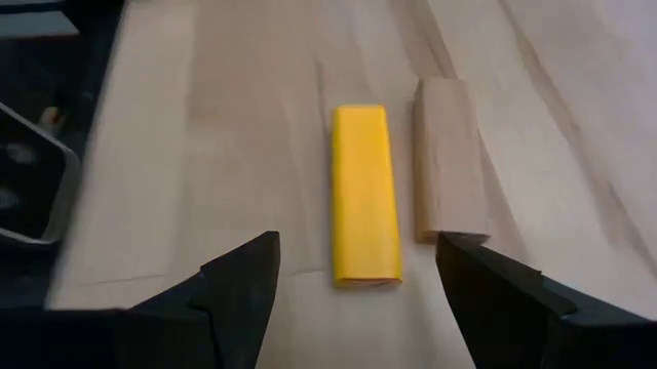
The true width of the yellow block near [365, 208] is 2.4 cm.
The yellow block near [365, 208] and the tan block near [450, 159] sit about 4.1 cm from each other.
